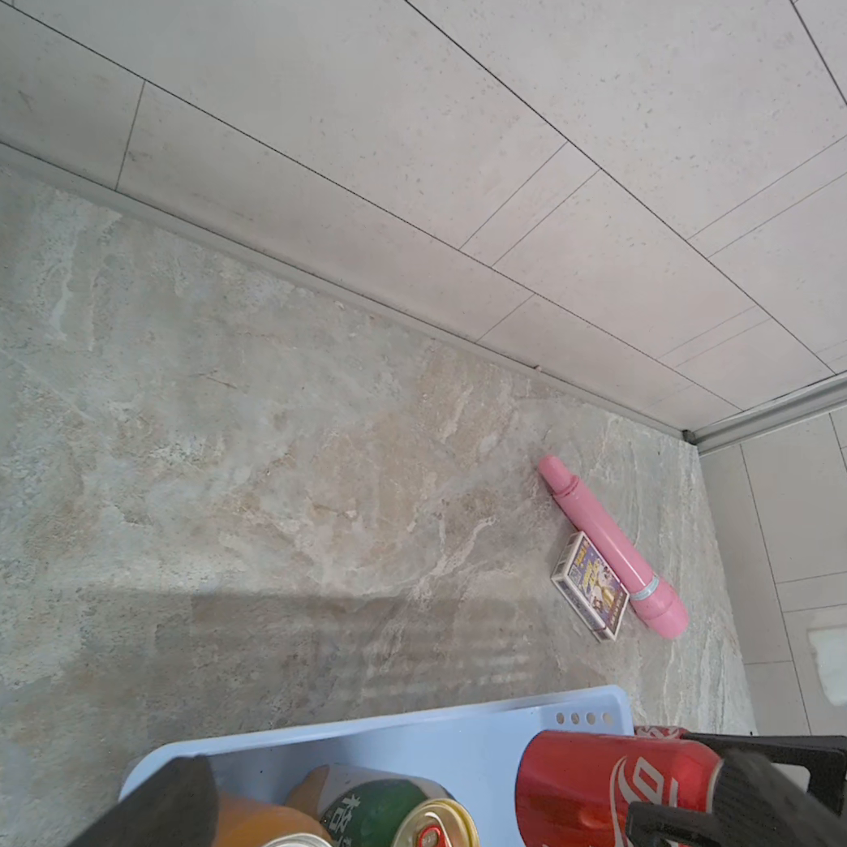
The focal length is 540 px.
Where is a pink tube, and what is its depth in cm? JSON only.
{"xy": [656, 604], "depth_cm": 55.2}
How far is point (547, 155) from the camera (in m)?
0.372
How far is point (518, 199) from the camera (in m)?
0.407
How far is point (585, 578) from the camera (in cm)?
51.7
